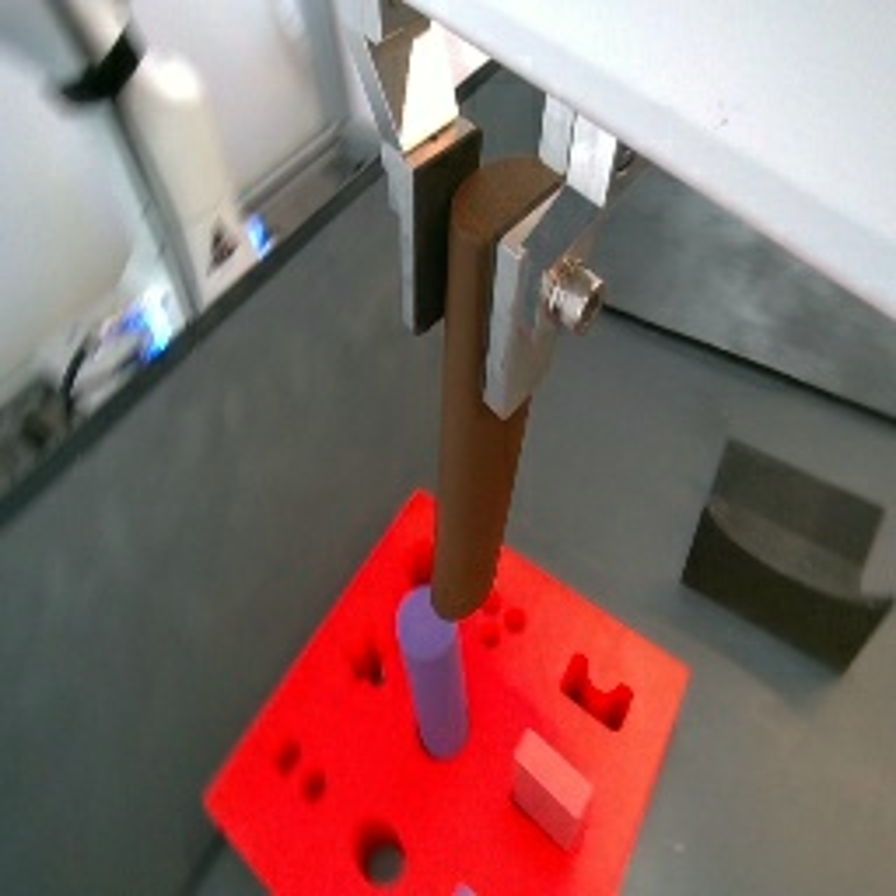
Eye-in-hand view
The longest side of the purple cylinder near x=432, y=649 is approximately 10cm.
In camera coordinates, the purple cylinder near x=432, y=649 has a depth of 28cm.
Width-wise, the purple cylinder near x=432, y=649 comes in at 3cm.
